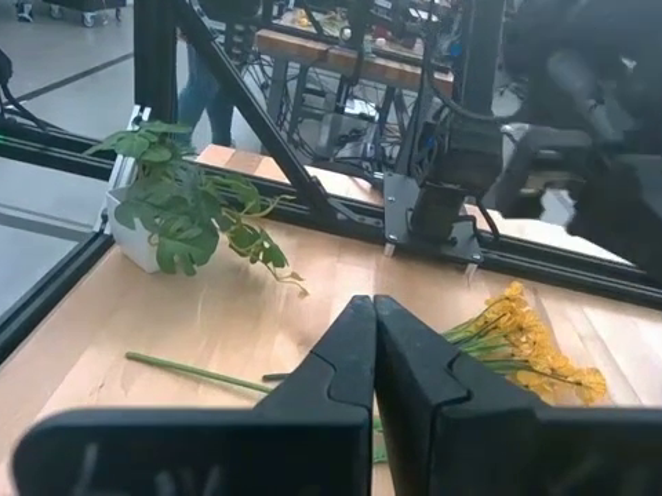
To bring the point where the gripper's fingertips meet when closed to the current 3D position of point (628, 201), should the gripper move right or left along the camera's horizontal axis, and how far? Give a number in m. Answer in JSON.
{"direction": "right", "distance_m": 0.149}

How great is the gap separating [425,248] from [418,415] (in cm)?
49.0

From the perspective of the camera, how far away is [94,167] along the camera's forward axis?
0.549 meters

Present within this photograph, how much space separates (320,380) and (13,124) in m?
0.679

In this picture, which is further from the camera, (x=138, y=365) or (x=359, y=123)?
(x=359, y=123)

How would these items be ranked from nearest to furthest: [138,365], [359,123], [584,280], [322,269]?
[138,365] → [322,269] → [584,280] → [359,123]

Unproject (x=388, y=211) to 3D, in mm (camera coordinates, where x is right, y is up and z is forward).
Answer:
(76, 49, 594)

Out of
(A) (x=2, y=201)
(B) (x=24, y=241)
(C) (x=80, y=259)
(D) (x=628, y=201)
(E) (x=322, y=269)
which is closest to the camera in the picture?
(D) (x=628, y=201)

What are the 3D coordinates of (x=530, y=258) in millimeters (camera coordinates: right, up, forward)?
(266, -14, 597)

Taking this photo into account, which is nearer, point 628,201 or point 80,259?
point 628,201

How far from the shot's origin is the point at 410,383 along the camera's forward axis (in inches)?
2.84

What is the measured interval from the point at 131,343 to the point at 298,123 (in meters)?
2.761

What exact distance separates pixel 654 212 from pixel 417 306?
0.916ft

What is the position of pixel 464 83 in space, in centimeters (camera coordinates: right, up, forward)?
(14.9, 18.4, 49.8)

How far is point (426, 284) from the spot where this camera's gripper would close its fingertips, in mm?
425

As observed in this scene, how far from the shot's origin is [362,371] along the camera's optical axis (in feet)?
0.225

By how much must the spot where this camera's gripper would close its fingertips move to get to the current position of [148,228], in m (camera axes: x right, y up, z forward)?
(-0.155, 0.034, 0.243)

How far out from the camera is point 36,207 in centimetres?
176.5

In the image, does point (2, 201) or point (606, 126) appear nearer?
point (606, 126)

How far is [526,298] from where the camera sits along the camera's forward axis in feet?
1.783

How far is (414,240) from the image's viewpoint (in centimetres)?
55.1

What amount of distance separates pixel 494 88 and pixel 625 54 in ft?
0.809

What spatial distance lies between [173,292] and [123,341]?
70 mm

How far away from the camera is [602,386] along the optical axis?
1.256 feet

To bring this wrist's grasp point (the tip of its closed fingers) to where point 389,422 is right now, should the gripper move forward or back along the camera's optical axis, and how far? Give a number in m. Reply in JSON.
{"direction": "back", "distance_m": 0.023}

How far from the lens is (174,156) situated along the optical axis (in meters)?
0.399

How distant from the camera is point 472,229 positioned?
0.595 meters
